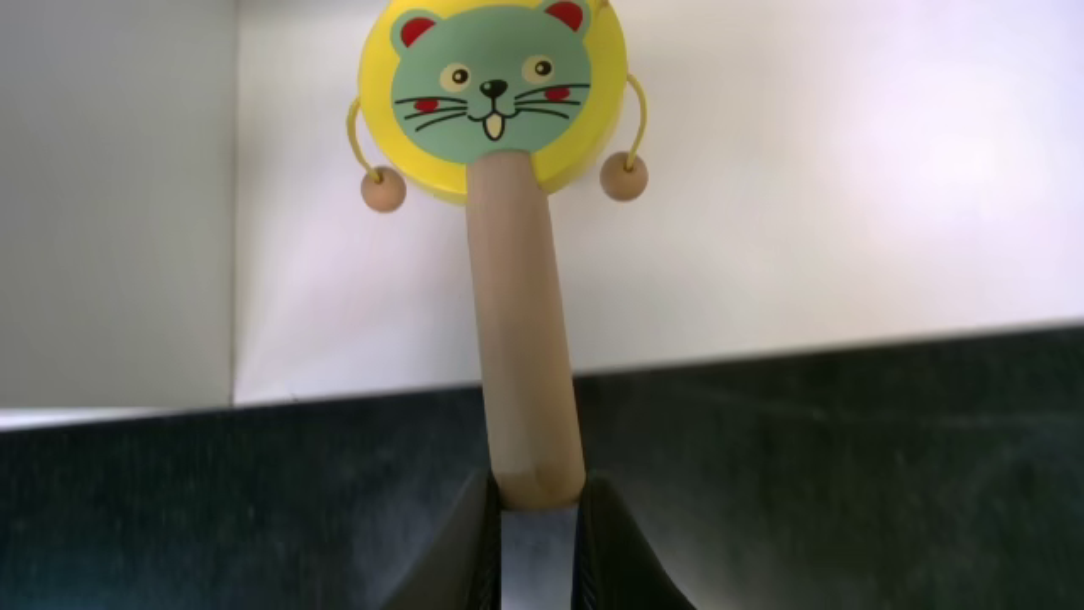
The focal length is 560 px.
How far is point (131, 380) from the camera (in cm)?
13.9
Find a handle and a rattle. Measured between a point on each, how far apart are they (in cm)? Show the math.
Handle: at (532, 424), depth ≈ 8.1 cm
Rattle: at (495, 77), depth ≈ 8.9 cm
Gap in the image plane ≈ 5.5 cm
Depth gap = 8.9 − 8.1 = 0.8 cm
Total distance = √(gap in the image plane² + depth gap²) = √(5.5² + 0.8²) = 5.6 cm
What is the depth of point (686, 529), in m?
0.25
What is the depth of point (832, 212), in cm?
18.7
